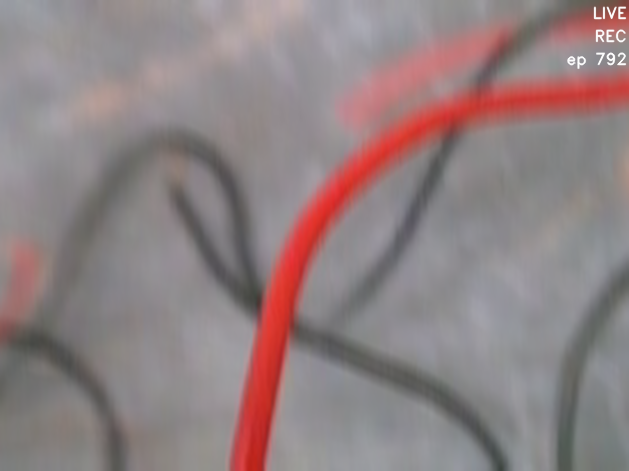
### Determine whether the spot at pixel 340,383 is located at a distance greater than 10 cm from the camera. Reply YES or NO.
YES

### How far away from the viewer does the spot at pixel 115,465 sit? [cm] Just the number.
25.0

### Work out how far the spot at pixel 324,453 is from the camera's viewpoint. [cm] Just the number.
22.4

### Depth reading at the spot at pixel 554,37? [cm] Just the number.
22.1

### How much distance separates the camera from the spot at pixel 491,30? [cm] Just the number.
22.9

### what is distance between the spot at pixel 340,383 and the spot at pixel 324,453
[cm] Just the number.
1.8

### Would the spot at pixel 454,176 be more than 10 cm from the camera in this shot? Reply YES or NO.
YES

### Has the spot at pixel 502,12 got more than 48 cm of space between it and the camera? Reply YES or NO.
NO

